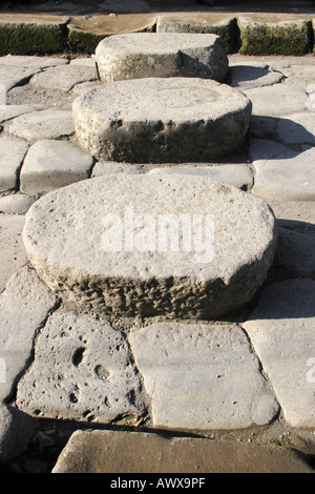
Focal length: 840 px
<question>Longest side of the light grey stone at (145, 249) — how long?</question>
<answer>0.9 meters</answer>
